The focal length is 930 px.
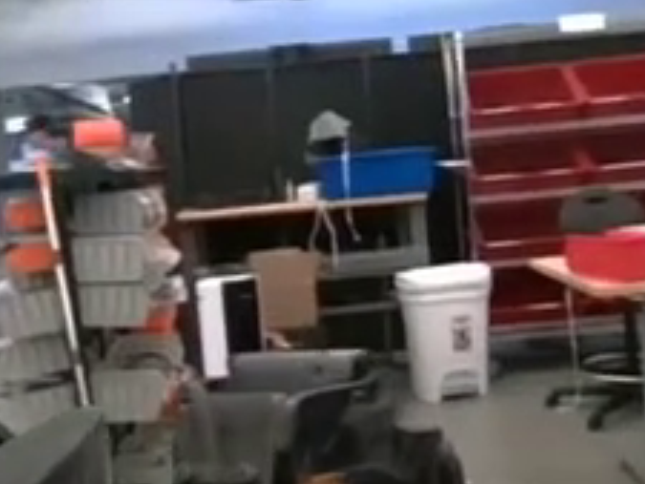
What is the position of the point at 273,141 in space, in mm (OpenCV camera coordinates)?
(-242, -478, 4489)

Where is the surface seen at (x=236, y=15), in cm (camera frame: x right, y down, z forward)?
(-47.9, -123.3, 511.4)

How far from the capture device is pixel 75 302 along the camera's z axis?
8.473ft

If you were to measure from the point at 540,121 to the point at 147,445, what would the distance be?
8.055 ft

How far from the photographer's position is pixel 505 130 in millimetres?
4317

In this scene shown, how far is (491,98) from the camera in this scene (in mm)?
4341

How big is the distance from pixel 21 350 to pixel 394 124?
239.1cm

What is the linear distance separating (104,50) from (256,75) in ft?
3.557

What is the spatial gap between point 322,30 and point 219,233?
1.465m

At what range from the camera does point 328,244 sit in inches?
167.97

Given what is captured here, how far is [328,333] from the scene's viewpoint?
4.177 meters

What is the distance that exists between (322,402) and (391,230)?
12.879ft

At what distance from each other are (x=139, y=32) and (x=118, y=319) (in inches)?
111.98

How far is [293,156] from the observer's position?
4.476m

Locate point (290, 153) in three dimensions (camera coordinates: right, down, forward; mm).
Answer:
(-159, -422, 4479)

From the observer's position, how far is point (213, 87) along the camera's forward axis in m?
4.544

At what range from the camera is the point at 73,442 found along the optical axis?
0.301 feet

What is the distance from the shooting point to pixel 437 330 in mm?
3950
